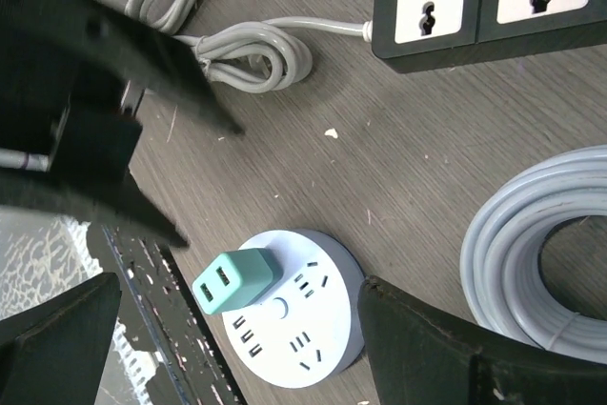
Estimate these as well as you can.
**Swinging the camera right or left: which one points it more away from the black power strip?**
left

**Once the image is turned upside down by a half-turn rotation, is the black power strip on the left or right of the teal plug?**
left

